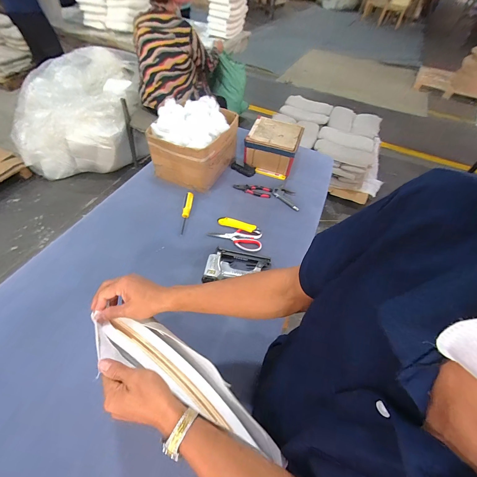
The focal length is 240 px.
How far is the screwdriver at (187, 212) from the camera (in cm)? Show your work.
Edges: (191, 192), (180, 234)
Physical size across the view ≈ 15.7 cm
Size in the image = sqrt((191 - 180)^2 + (234 - 192)^2) = 43 px
Depth = focal length * physical size / size in the image = 240 * 15.7 / 43 = 87.6 cm
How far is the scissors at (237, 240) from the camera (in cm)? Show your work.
Edges: (208, 235), (261, 243)
Physical size across the view ≈ 18.8 cm
Size in the image = sqrt((261 - 208)^2 + (243 - 235)^2) = 54 px
Depth = focal length * physical size / size in the image = 240 * 18.8 / 54 = 83.6 cm
